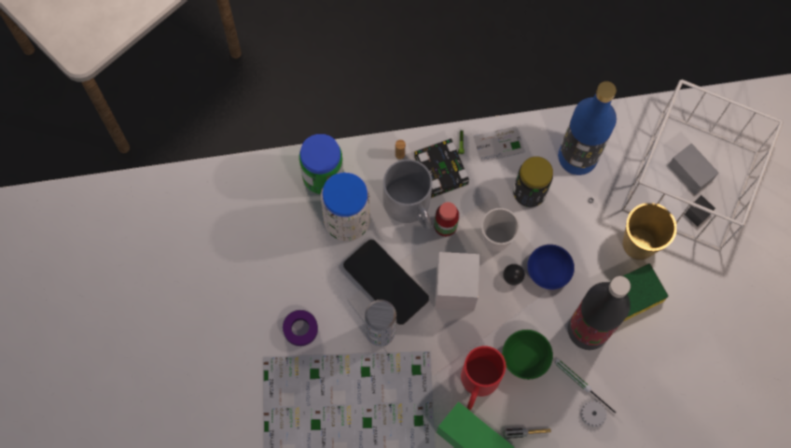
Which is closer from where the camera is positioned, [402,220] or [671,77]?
[402,220]

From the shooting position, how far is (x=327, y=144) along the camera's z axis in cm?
214.4

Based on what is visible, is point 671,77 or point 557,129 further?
point 671,77

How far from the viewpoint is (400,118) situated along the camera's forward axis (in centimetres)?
309.4

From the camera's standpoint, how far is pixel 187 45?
124.02 inches

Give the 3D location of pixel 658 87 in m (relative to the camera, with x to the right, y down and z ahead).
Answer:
(0.680, -0.354, 3.131)

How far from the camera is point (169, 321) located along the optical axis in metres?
2.162

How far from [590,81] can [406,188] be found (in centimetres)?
105.9

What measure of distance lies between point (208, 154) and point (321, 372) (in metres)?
1.076

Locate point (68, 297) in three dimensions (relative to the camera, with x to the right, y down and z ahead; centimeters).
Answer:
(-58.8, 13.2, 217.4)

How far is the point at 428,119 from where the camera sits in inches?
121.84

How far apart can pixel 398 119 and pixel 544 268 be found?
0.998m

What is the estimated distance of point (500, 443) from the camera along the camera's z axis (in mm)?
2028

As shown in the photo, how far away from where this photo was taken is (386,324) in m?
2.027

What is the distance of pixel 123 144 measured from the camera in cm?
300.7

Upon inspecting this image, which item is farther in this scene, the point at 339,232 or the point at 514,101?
the point at 514,101

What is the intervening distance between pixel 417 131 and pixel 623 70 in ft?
3.437
